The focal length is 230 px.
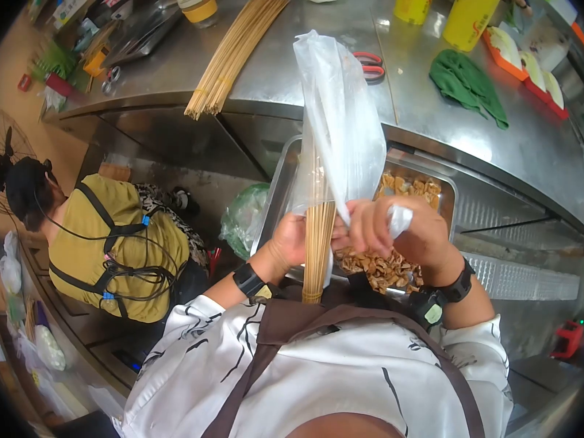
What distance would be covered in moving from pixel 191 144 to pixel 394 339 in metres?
1.238

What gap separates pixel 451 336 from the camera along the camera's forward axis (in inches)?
9.14

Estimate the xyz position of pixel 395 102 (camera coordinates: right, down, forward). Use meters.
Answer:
(0.171, -0.193, 0.309)

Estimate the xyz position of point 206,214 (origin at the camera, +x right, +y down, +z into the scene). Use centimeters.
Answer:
(-48.4, -2.2, 121.3)

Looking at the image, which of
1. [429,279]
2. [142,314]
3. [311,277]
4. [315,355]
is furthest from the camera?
[142,314]

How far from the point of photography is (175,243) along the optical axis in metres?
0.623

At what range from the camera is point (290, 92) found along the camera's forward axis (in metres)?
0.336

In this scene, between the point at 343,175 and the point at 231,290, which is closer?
the point at 343,175

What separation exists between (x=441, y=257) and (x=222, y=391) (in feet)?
0.775

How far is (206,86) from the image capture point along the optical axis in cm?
32.6

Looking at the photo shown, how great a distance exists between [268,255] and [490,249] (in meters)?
1.406

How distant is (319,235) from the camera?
0.295 metres

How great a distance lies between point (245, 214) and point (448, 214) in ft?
2.117

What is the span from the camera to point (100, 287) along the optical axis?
411mm

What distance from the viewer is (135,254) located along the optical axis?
1.617ft

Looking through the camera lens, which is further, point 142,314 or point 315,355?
point 142,314

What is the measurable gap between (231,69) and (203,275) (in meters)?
0.636

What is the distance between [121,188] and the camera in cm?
53.9

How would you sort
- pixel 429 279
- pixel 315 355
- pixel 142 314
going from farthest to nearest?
pixel 142 314 > pixel 429 279 > pixel 315 355

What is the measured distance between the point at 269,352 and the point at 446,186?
1.534 ft

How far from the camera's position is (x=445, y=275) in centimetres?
21.0

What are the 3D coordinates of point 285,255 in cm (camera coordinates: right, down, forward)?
(-1.1, 5.6, 34.1)
